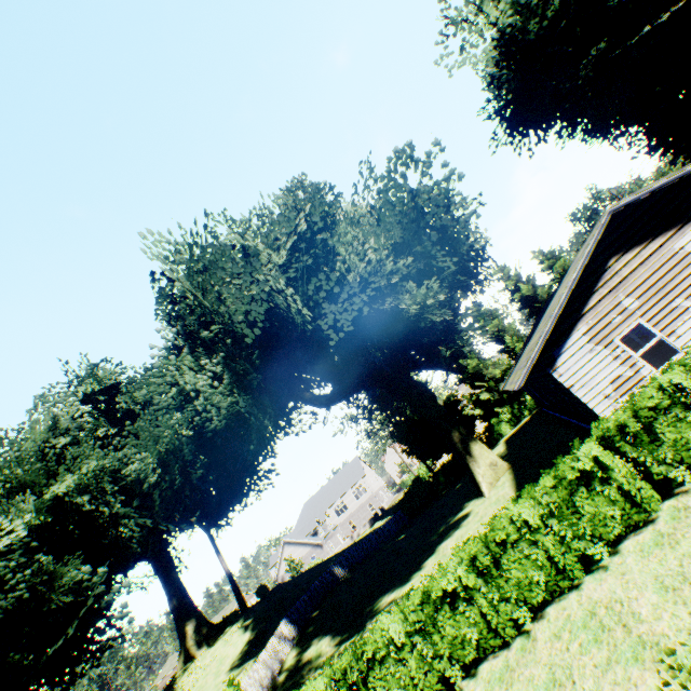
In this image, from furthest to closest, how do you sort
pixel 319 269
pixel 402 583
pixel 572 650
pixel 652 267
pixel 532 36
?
pixel 532 36 > pixel 402 583 > pixel 319 269 > pixel 652 267 > pixel 572 650

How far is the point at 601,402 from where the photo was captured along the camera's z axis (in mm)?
11398

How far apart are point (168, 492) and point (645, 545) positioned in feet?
119

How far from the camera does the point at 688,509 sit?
6.78 meters

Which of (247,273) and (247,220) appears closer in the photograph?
(247,273)

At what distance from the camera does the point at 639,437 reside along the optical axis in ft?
25.7

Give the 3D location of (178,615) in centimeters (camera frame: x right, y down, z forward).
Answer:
(-1529, 2479, 3167)

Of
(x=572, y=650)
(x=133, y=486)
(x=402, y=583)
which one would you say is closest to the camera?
(x=572, y=650)

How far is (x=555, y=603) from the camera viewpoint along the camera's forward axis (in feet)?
24.3

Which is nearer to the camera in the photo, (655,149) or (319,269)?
(319,269)

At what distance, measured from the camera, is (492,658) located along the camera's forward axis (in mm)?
7449

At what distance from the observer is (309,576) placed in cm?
3403

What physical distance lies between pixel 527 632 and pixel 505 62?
24.8 meters

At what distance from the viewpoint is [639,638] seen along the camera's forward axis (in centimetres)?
525

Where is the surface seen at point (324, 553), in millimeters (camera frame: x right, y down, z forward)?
(-3470, 34251, 56938)

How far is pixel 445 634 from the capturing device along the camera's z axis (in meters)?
7.63

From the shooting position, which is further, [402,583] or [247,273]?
[402,583]

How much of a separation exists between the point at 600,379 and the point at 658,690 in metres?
8.98

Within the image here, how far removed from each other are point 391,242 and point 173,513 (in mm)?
31455

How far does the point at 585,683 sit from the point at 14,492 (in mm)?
31843

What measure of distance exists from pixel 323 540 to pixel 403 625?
5717cm

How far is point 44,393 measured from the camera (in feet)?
88.2

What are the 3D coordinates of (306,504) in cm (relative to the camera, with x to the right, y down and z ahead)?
(-840, 3397, 7369)
